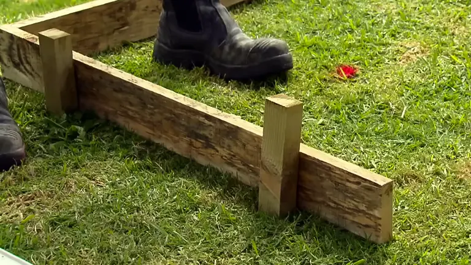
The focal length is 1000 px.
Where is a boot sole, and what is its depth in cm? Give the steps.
Pixel: (219, 67)
Endpoints: (153, 55), (290, 69)
Size in the image = √((290 - 153)² + (69 - 55)²) = 138 px
Physical size ≈ 29.6 cm
Depth = focal length × physical size / size in the image = 1000 × 29.6 / 138 = 214.5 cm
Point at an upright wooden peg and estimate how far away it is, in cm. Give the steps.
Pixel: (280, 154)
Endpoints: (276, 215), (283, 94)
Size in the image = √((283 - 276)² + (215 - 94)²) = 121 px
Physical size ≈ 19.6 cm
Depth = focal length × physical size / size in the image = 1000 × 19.6 / 121 = 162.0 cm
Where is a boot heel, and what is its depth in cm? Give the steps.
Pixel: (177, 56)
Endpoints: (153, 51), (203, 62)
Size in the image = √((203 - 153)² + (62 - 51)²) = 51 px
Physical size ≈ 11.3 cm
Depth = focal length × physical size / size in the image = 1000 × 11.3 / 51 = 221.6 cm
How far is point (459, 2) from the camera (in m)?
2.619
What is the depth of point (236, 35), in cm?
213.0
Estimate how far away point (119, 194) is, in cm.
172.7
